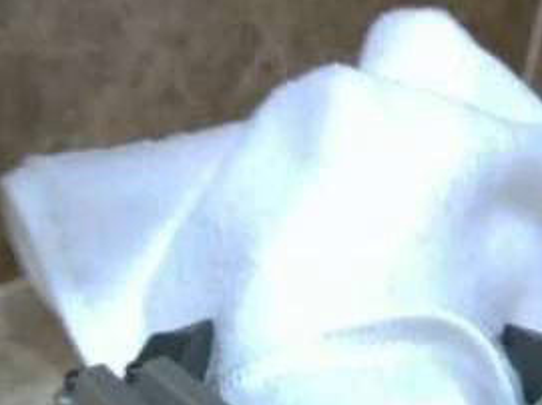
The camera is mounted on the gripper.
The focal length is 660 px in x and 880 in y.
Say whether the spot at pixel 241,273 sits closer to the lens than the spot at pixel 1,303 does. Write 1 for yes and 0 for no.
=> 1
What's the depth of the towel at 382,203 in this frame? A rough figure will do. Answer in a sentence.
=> The towel at 382,203 sits 20 cm from the camera.
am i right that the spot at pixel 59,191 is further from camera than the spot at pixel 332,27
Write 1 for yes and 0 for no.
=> 0
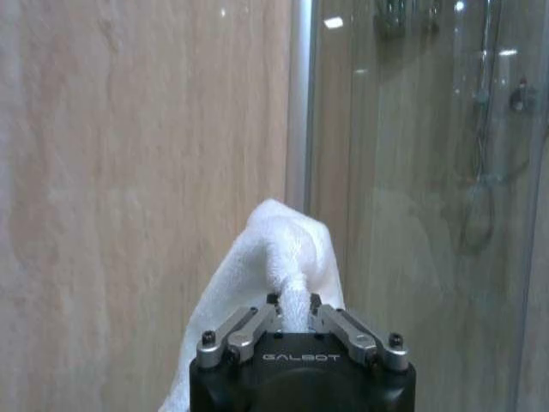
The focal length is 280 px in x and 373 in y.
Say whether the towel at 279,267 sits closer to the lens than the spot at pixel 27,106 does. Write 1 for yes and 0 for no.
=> 1
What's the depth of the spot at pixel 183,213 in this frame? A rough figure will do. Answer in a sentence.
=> The spot at pixel 183,213 sits 34 cm from the camera.
